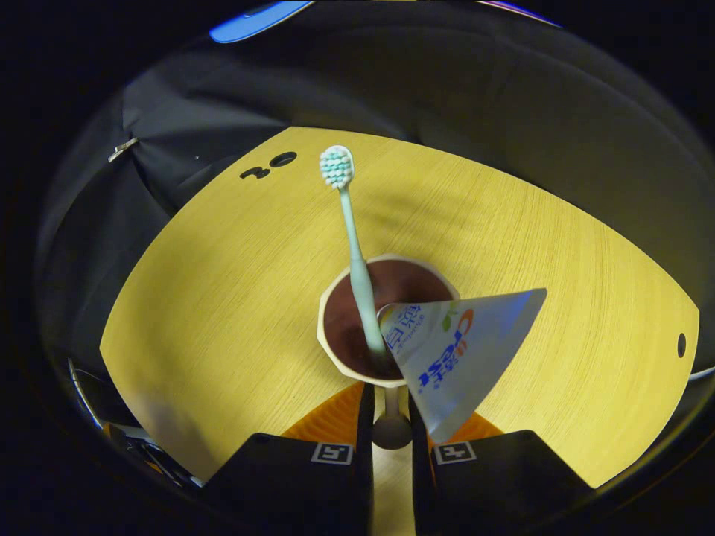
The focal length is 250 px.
<question>Quick one: depth of the spot at pixel <492, 115>?</question>
<answer>roughly 21.2 cm</answer>
<question>Which is at less depth: the spot at pixel <267, 430> or the spot at pixel <495, 123>?</question>
<answer>the spot at pixel <267, 430></answer>
<question>How far from the spot at pixel <492, 115> is the spot at pixel <305, 281>?</question>
<answer>roughly 33.8 cm</answer>
<question>In this picture, how far from the camera is the spot at pixel <555, 218>?</question>
<answer>roughly 25.4 cm</answer>
